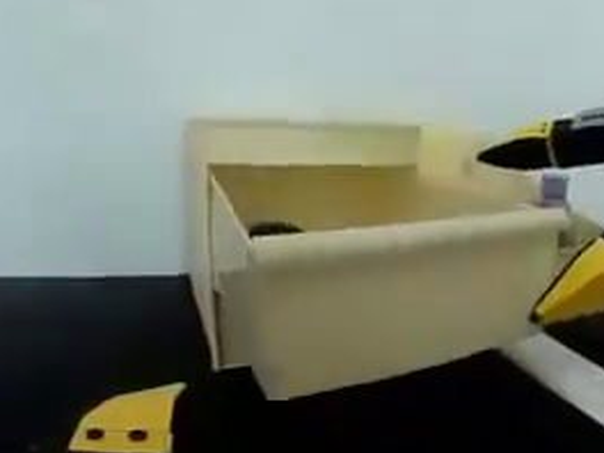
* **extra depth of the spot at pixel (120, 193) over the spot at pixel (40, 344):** 14.6 cm
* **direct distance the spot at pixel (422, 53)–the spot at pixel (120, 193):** 35.4 cm
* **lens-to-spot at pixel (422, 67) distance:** 51.1 cm
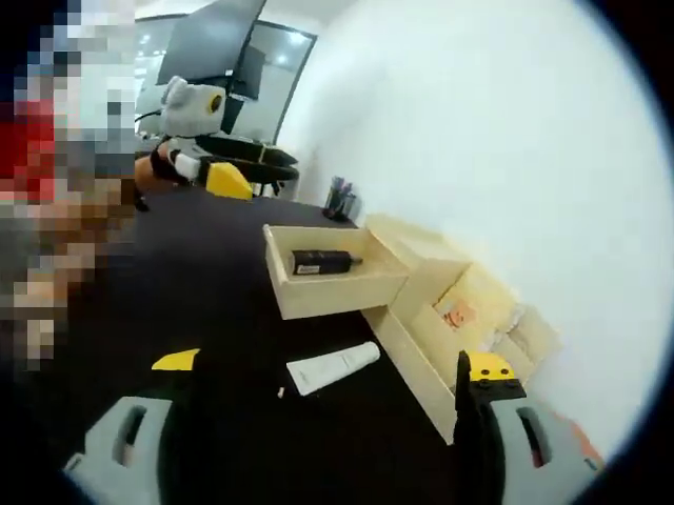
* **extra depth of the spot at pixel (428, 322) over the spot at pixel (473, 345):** 5.0 cm
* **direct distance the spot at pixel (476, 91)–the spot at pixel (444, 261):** 43.8 cm
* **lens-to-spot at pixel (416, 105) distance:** 52.3 cm
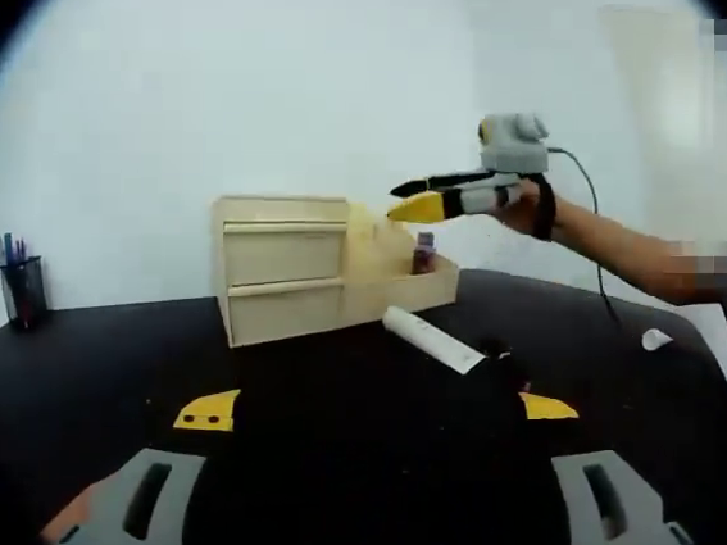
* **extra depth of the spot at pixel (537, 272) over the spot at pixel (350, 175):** 13.1 cm
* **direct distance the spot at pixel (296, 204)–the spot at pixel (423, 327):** 17.5 cm
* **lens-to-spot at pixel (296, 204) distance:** 25.4 cm
